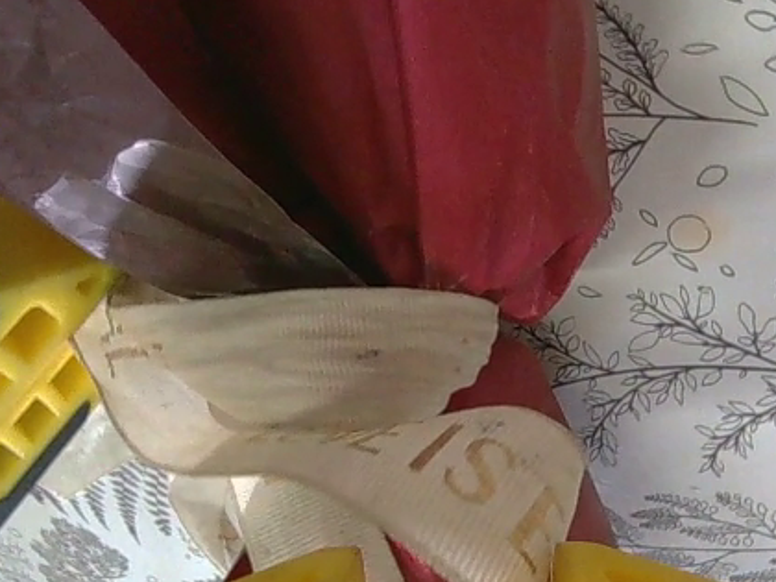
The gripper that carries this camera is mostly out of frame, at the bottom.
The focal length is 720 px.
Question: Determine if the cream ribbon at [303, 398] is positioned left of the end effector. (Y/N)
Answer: Y

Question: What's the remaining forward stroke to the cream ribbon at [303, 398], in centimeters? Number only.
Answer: 3.6

